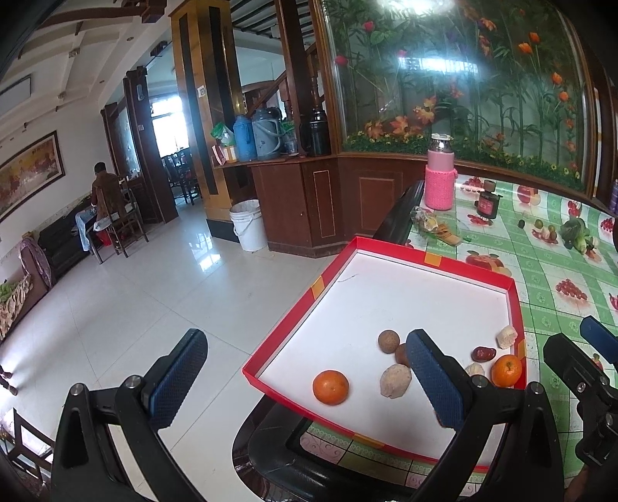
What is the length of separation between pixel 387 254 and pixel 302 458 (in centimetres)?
29.3

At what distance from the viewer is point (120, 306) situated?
1517 millimetres

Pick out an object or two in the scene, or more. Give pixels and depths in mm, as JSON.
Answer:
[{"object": "red-rimmed white tray", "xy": [425, 263], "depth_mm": 318}]

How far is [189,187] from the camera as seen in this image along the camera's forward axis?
3.60 metres

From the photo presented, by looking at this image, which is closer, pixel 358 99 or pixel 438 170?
pixel 438 170

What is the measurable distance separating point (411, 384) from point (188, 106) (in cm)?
232.0

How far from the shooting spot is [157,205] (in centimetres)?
295.0

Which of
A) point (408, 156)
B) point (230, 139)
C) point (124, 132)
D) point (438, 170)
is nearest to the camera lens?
point (438, 170)

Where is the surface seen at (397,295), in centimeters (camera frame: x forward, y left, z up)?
(28.7, -11.6, -4.4)

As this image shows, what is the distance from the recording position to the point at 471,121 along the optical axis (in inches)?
37.31

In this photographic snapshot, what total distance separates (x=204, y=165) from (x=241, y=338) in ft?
5.12

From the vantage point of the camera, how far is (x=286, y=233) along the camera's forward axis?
69.95 inches

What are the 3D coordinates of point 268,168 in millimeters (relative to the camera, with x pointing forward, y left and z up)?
(1513, 257, 621)

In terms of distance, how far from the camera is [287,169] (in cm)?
145.1

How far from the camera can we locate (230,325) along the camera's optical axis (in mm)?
1302

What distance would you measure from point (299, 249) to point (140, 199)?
296.0 centimetres

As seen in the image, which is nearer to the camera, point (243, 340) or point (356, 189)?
point (243, 340)

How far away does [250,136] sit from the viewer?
147.2 centimetres
